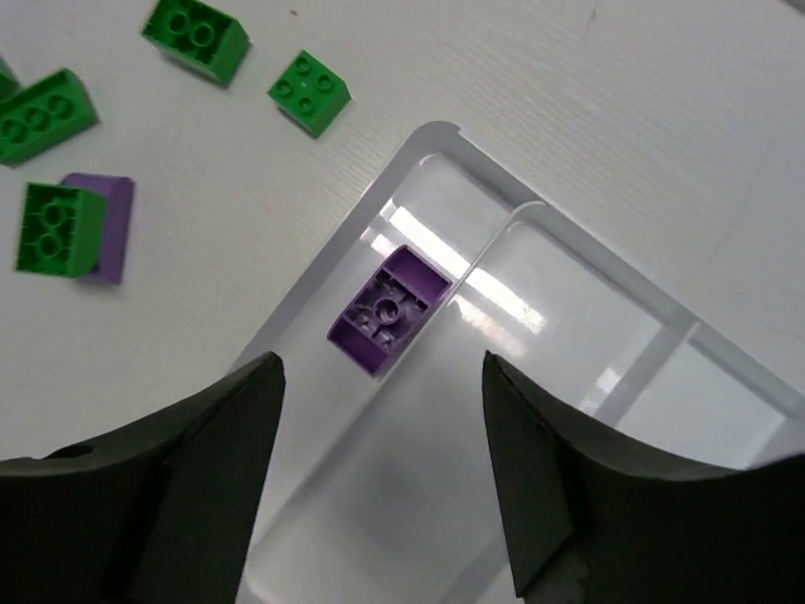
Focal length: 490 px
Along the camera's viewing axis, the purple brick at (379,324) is 23.9 cm out.
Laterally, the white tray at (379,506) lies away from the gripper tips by 0.7 cm left.
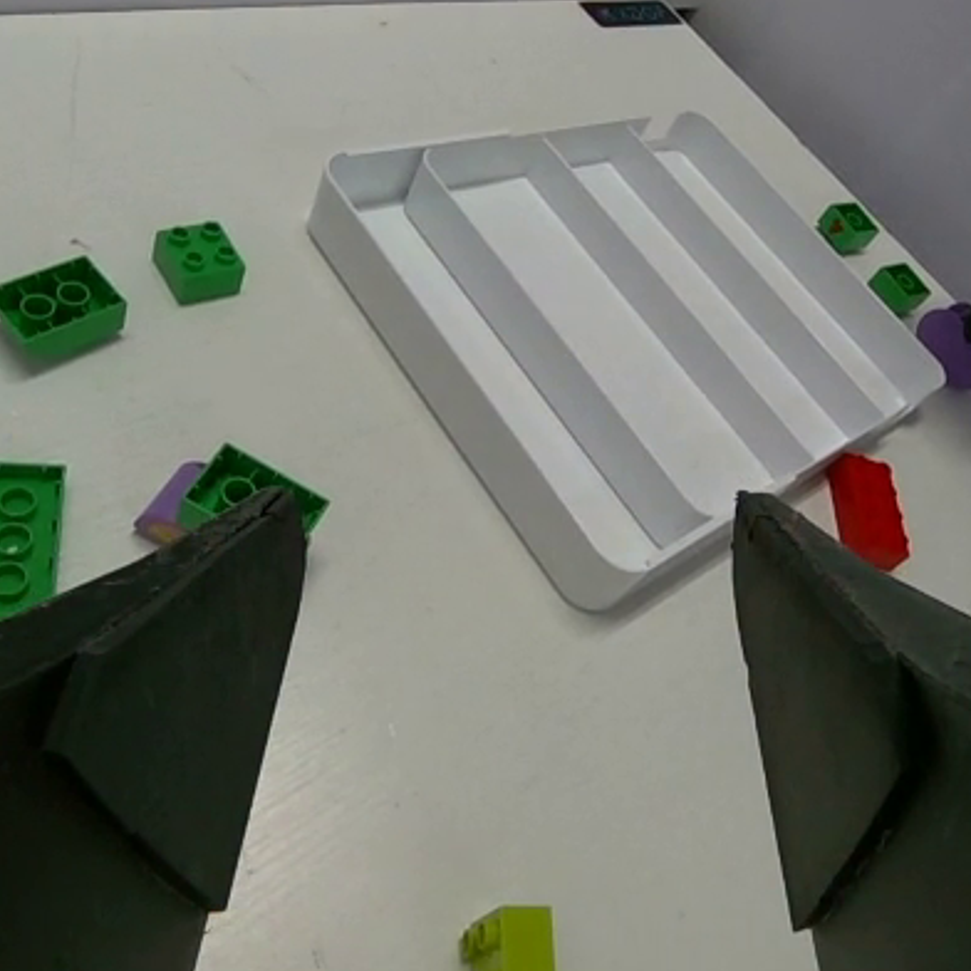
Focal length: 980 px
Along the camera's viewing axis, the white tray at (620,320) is 58.3 cm out.
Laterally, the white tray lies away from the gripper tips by 4.6 cm right.
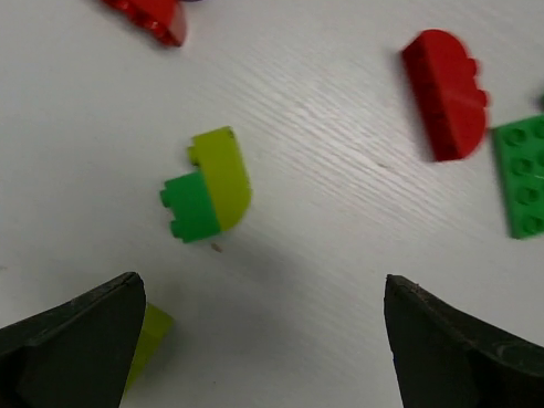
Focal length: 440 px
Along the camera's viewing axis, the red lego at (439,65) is 20.3 cm out.
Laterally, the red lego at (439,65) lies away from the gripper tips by 8.0 cm right.
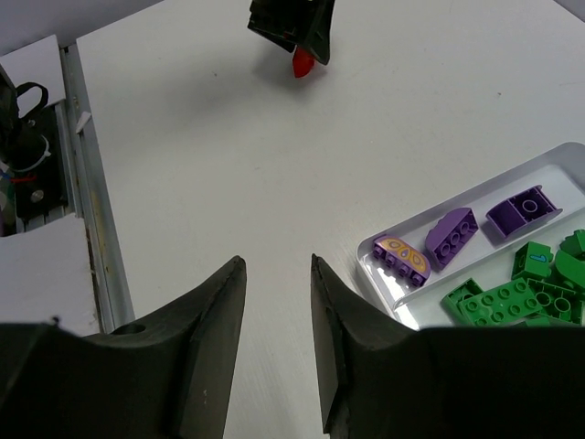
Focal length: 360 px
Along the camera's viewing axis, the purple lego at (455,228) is 36.9 cm out.
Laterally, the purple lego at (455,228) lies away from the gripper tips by 17.4 cm right.
